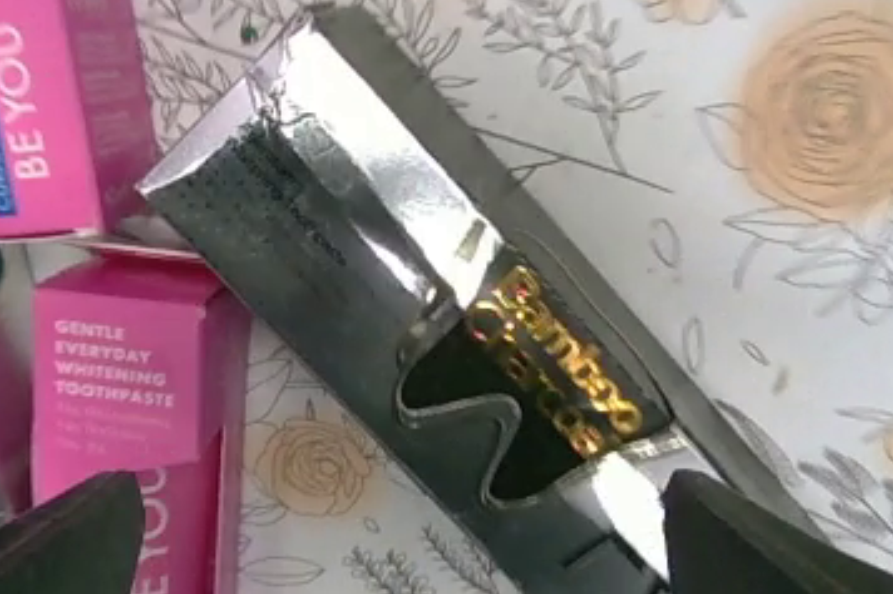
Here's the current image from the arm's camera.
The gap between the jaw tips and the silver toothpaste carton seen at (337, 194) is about 59 millimeters.
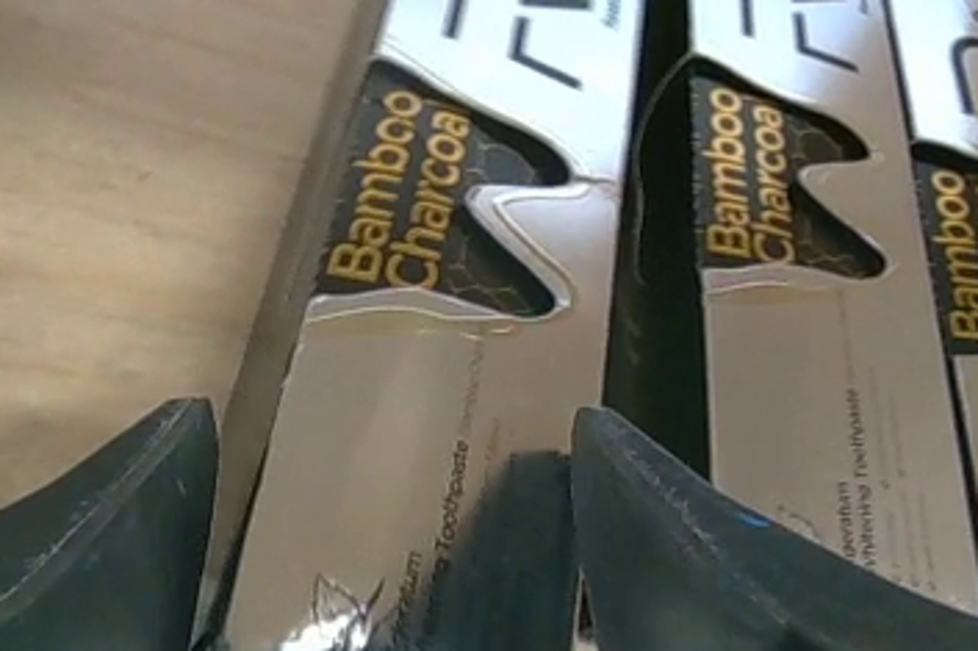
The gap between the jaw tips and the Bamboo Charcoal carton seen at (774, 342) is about 68 millimeters.
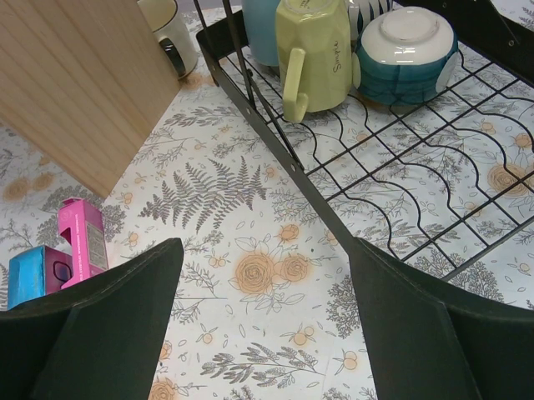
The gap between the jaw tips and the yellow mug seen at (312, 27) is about 243 millimeters.
